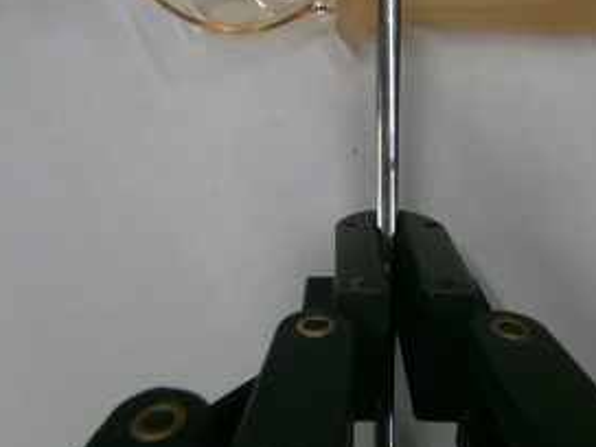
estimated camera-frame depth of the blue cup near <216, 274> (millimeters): Not in frame.
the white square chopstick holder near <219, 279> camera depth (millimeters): White square chopstick holder not found.
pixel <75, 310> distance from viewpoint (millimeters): 117
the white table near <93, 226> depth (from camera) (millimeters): 123
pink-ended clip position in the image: Not in the image.
